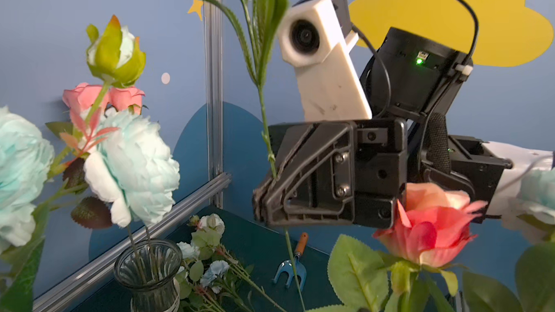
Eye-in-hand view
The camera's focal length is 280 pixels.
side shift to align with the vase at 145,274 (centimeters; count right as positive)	-18.4
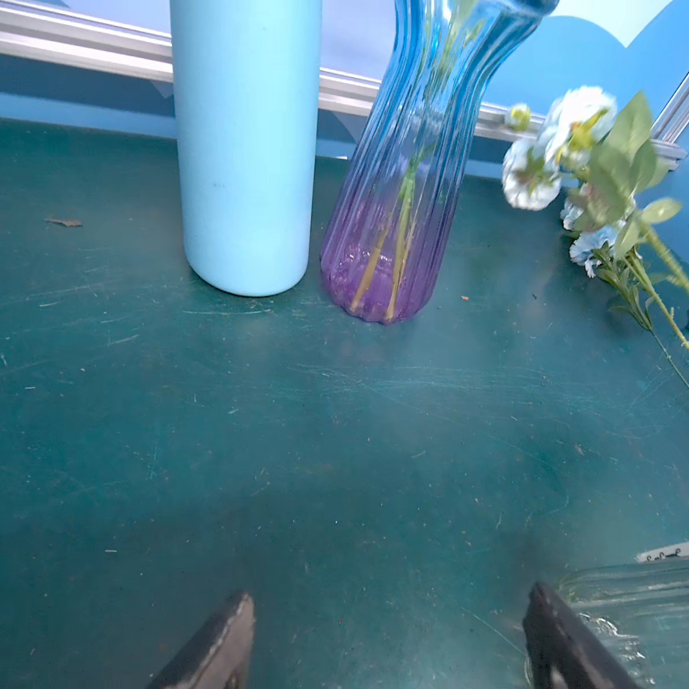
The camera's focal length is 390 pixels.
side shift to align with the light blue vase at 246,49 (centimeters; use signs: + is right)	-7.3
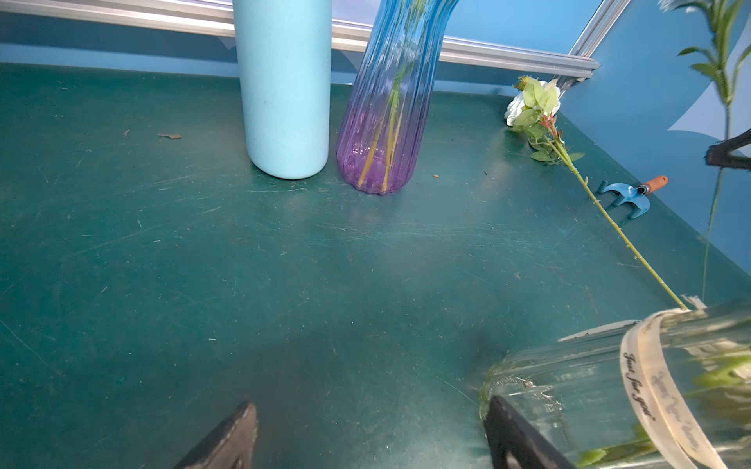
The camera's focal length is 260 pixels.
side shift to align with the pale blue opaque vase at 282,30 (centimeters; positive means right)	-6.9
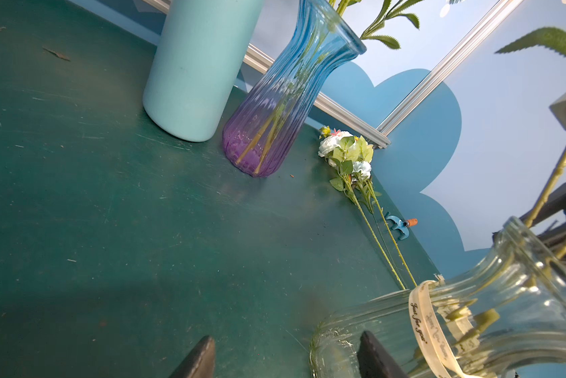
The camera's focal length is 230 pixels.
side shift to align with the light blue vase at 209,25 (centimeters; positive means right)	-7.7
